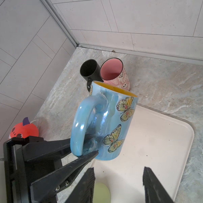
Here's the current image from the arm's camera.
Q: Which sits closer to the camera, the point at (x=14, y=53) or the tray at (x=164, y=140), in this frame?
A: It's the tray at (x=164, y=140).
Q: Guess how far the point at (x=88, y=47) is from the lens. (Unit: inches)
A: Looks like 28.4 inches.
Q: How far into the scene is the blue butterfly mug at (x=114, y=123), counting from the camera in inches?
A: Somewhere near 6.3 inches.
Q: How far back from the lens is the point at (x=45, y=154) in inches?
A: Roughly 5.7 inches from the viewpoint.
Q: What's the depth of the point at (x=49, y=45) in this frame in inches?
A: 27.2 inches.
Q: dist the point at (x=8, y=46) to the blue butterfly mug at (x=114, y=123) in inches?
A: I get 25.0 inches.
